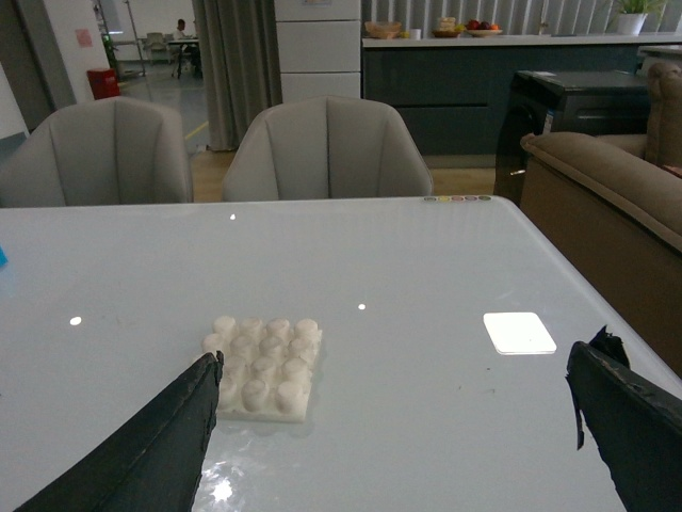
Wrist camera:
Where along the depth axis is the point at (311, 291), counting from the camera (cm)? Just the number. 60.1
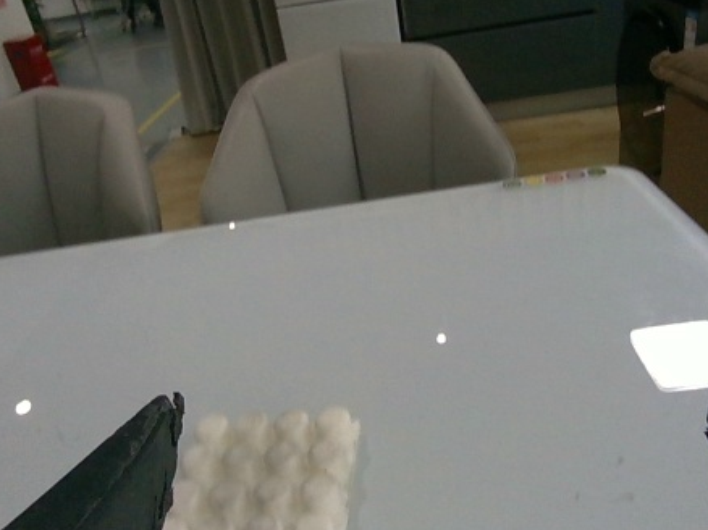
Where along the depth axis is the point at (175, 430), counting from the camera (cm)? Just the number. 10.5
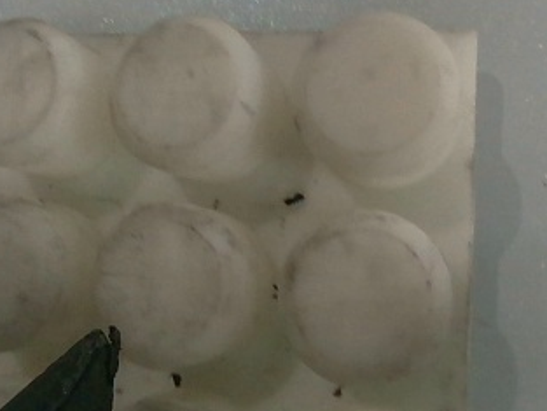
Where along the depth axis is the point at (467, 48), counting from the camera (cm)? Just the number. 10.8
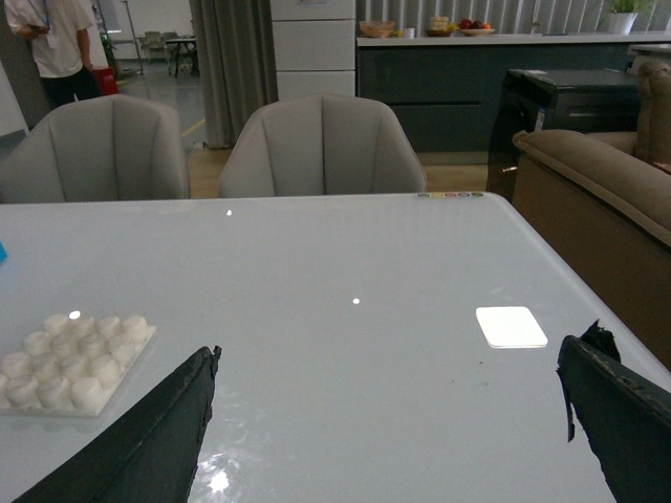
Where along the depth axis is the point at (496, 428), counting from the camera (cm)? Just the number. 38.9
